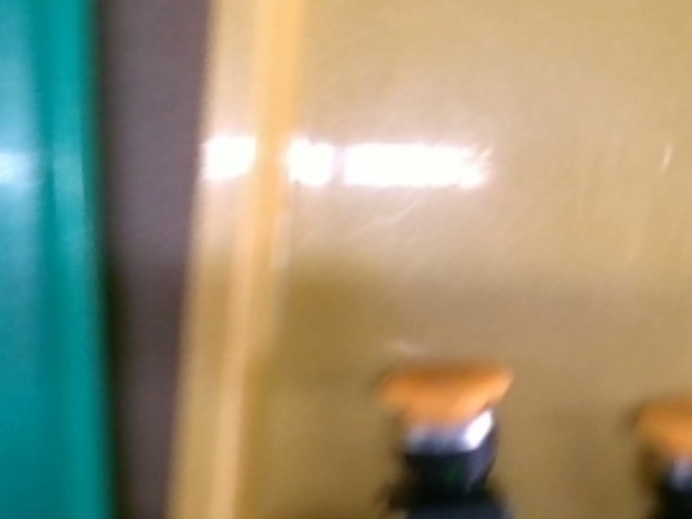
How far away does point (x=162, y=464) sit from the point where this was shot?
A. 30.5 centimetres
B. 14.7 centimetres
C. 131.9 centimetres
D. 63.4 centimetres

A.

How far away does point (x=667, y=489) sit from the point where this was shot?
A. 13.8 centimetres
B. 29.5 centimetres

B.

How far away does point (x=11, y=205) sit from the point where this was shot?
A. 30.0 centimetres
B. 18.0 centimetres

A.

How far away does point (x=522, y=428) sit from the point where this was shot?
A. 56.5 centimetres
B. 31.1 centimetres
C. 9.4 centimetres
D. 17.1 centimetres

B.

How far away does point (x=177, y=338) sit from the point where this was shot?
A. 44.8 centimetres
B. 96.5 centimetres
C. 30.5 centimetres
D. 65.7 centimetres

C.

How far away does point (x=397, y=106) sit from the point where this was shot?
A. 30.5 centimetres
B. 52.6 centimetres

A.

